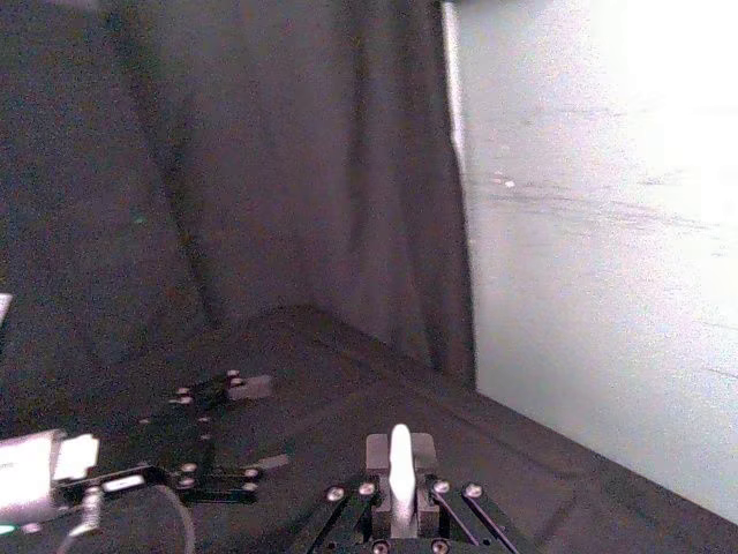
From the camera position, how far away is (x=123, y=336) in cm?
72.4

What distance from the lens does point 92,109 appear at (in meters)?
0.619

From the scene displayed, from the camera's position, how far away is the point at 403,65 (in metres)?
0.754

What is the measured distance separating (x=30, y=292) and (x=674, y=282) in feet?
2.928

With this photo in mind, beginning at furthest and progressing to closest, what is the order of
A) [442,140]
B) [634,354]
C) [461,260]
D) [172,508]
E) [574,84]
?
[461,260] > [442,140] > [634,354] > [574,84] > [172,508]

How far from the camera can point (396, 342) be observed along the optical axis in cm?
92.7

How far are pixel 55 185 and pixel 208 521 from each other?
0.497 m

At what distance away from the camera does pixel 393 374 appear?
1.935 feet

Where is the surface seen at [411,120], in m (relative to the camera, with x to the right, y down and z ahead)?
(0.074, -0.272, 0.784)

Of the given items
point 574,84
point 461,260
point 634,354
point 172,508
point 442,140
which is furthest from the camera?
point 461,260

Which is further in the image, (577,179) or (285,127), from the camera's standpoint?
(285,127)

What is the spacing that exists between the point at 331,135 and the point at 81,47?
36.9 centimetres

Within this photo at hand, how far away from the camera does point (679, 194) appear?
568mm

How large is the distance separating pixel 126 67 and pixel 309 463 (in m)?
0.579

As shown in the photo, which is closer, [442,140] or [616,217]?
[616,217]

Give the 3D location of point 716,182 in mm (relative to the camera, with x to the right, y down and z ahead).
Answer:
(414, -113, 534)

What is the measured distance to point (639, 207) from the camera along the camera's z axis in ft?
2.005

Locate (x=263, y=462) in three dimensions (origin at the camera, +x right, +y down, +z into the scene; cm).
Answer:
(-7.6, 13.3, 32.6)

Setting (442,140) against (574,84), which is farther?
(442,140)

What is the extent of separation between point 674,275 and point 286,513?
0.565 meters

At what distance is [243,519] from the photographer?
412 millimetres

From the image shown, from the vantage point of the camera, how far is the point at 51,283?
2.132ft

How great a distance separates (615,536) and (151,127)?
730mm
